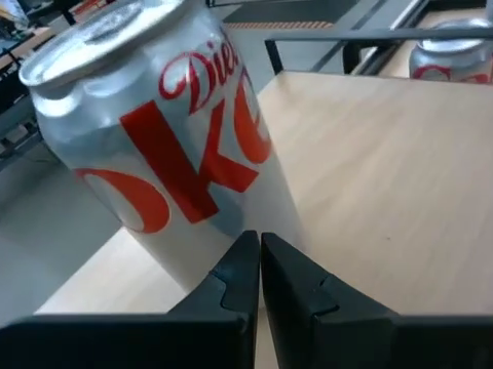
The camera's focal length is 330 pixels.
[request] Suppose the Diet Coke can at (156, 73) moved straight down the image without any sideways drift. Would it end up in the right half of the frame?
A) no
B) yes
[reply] A
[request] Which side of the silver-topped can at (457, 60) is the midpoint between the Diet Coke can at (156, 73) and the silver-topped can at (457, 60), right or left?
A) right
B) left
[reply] B
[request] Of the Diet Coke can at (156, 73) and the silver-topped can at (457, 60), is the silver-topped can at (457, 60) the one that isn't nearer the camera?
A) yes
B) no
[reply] A
